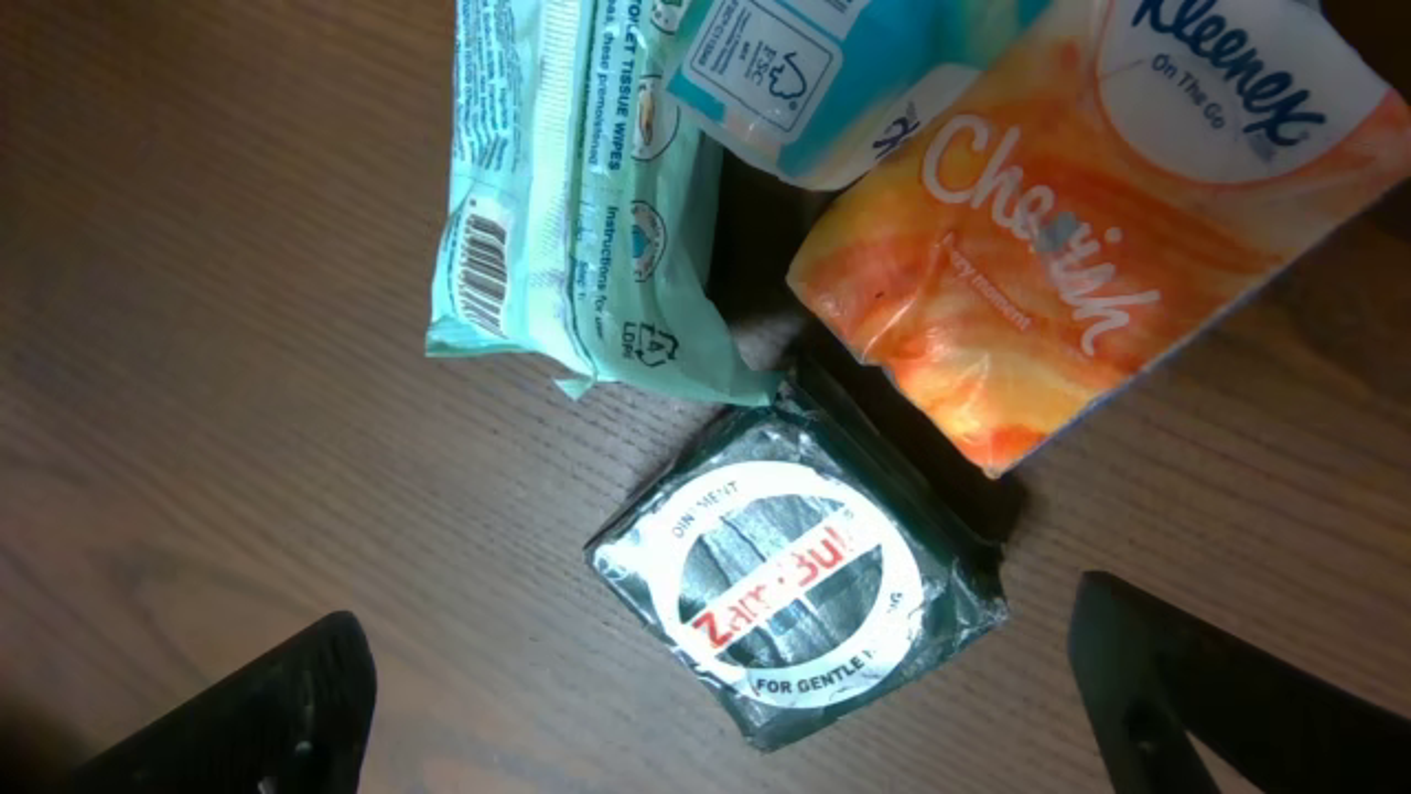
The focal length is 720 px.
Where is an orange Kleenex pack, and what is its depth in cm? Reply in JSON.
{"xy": [1178, 131], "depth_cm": 9.6}
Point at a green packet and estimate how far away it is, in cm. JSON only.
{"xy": [585, 168], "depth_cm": 11.4}
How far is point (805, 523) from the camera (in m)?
0.137
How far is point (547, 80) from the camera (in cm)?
11.4
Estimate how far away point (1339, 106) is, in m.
0.092
